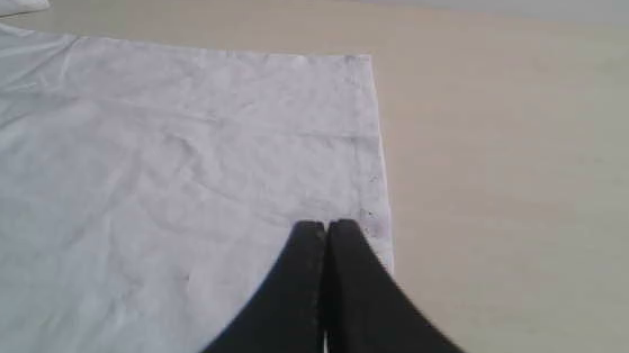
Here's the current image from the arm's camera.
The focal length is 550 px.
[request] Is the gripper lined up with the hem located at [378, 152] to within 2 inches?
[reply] no
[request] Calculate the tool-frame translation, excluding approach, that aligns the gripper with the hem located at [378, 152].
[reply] To center the hem located at [378, 152] on the tool axis, the gripper moves 0.048 metres right and 0.112 metres down.
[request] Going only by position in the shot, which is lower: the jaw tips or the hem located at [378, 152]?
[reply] In the shot, the jaw tips appear lower than the hem located at [378, 152].
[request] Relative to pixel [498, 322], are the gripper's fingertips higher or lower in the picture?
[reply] In the picture, the gripper's fingertips appear higher than pixel [498, 322].
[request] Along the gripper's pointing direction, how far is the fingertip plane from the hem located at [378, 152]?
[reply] The remaining forward travel before the fingers are even with the hem located at [378, 152] is 0.293 metres.
